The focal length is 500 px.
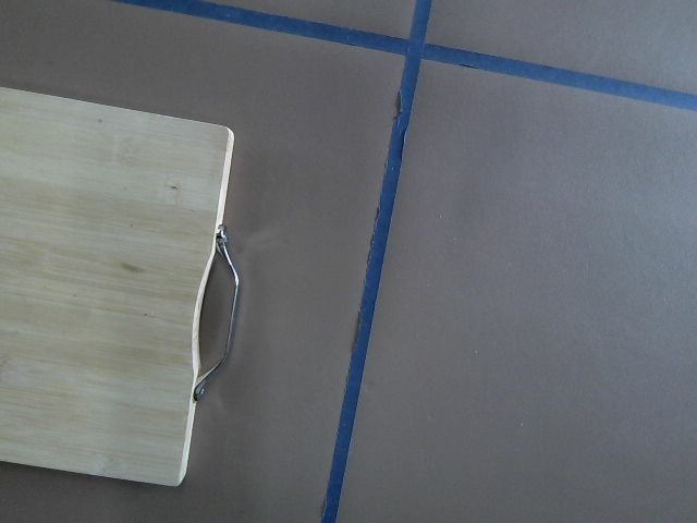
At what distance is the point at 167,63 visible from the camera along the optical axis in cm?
32.8

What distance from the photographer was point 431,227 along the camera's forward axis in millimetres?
342

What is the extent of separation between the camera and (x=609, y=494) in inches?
14.18

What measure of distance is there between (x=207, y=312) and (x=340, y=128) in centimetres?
15.2

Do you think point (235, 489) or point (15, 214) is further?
point (235, 489)

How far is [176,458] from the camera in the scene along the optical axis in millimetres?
338

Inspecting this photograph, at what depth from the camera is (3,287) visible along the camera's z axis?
32.3cm

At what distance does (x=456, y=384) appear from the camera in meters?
0.35

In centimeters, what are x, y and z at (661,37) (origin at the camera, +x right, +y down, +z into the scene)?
(20.9, -14.9, 33.6)

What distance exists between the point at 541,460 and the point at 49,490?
344 millimetres

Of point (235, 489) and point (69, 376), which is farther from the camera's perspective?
point (235, 489)

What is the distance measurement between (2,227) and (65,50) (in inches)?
4.76

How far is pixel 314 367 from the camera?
34.7 centimetres

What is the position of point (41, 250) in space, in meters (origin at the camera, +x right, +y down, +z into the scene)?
(-0.197, -0.006, 0.322)

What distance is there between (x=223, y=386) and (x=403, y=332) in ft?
0.42

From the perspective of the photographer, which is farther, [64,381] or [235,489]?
[235,489]

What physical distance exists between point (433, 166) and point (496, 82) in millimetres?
69

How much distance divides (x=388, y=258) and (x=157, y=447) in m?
0.20

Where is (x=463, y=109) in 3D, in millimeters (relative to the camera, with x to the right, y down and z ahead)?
(76, -100, 336)

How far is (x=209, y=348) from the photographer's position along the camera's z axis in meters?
0.34

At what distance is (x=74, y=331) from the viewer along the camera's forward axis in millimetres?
327
